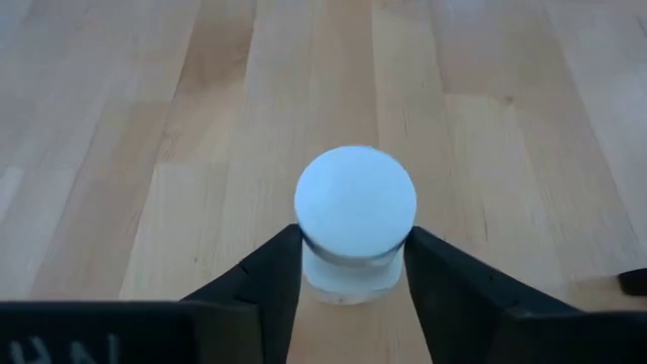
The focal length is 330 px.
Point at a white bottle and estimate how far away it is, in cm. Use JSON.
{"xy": [356, 191], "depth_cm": 10.3}
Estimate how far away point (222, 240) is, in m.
0.183
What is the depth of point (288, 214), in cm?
18.9
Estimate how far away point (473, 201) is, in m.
0.191
